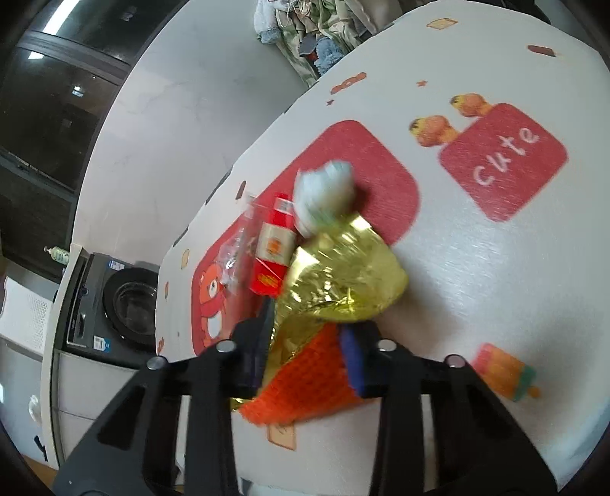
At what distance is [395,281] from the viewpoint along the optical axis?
4.07 inches

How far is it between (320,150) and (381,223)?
0.13 metres

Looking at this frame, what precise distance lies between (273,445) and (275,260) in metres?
0.18

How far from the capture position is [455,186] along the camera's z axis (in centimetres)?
13.7

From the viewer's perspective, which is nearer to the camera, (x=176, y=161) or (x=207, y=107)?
(x=207, y=107)

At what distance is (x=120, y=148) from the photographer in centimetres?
75.4

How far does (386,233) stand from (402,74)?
0.657 feet

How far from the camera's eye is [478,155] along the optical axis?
127 mm

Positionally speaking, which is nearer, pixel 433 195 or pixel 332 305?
pixel 332 305

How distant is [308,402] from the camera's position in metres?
0.13

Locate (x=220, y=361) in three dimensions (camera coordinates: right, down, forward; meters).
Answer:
(-0.029, 0.040, 0.069)

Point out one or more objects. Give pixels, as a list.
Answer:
- foil wrapper (343, 275)

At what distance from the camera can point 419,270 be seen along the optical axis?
14.0 centimetres

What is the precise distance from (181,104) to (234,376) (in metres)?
1.09

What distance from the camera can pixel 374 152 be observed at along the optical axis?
199 millimetres

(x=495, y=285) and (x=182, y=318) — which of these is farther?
(x=182, y=318)

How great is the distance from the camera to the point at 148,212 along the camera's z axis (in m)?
1.00

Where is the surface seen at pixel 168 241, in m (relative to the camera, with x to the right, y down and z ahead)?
(-0.763, -0.017, 1.154)
